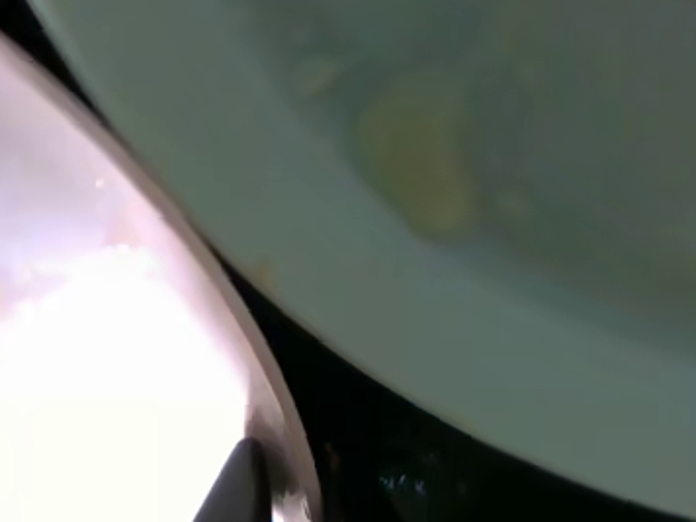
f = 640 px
How far is the mint plate seen at (536, 137) from the surface at (438, 458) (cm)? Write "NOT_FOUND" for anything that's not in the picture.
5
How far away from the viewer does the surface at (659, 315) sit (cm)?
8
